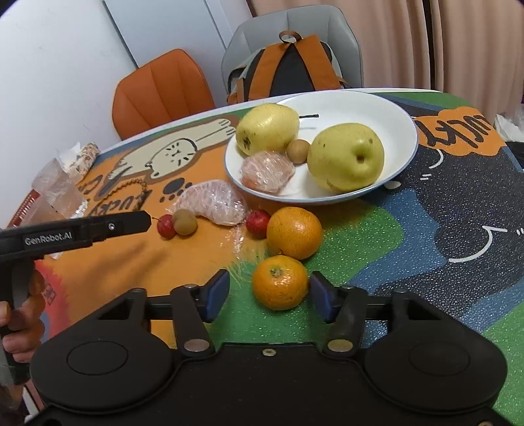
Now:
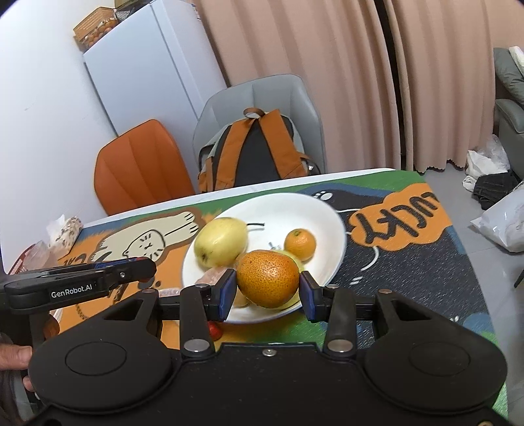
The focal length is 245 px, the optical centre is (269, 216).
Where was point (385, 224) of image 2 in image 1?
[445, 133]
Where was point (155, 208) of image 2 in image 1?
[183, 121]
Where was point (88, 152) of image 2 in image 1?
[107, 84]
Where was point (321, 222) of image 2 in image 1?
[383, 117]
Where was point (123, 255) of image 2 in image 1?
[146, 166]
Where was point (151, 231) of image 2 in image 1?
[179, 140]
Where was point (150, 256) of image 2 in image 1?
[178, 162]
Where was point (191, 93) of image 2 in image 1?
[219, 22]
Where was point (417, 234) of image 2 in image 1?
[476, 146]
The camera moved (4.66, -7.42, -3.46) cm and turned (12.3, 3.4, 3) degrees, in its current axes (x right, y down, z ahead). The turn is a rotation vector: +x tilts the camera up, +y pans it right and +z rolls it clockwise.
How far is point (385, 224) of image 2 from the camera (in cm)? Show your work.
Match in image 1: (445, 133)
Lens distortion: too large to triangulate
Depth by eye: about 30.7 cm
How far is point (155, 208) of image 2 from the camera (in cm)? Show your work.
Match in image 1: (183, 121)
Lens distortion: too large to triangulate
Depth by eye: about 55.5 cm
